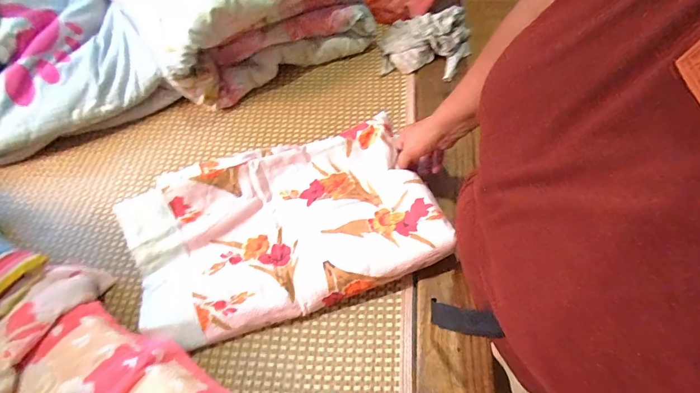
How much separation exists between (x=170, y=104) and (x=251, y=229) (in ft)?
1.250

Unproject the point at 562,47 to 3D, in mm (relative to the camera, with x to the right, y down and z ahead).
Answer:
(126, -89, 223)

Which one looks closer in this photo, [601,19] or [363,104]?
[601,19]

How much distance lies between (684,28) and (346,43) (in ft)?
2.369

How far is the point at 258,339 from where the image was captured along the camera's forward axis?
0.569 metres

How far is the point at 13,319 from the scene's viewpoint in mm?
472

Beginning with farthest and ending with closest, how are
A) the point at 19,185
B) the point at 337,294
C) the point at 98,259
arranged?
the point at 19,185
the point at 98,259
the point at 337,294

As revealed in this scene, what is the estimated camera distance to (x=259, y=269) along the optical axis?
57.6 cm

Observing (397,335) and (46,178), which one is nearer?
(397,335)

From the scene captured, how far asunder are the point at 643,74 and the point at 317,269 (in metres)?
0.458

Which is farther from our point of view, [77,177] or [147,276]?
[77,177]

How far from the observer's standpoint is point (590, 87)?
207 millimetres

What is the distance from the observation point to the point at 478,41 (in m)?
0.811

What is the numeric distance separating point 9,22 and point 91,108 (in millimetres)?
244

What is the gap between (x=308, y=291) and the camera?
555 millimetres

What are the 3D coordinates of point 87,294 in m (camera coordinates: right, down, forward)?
(-0.387, 0.145, 0.555)

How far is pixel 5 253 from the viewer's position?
0.512 metres

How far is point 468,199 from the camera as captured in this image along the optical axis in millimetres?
402

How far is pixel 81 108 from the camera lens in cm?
72.0

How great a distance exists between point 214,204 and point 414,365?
396 mm

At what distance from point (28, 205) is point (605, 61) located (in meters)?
0.885

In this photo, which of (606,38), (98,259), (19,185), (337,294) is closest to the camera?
(606,38)

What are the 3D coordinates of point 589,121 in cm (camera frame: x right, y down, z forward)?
(13.2, -4.1, 20.8)
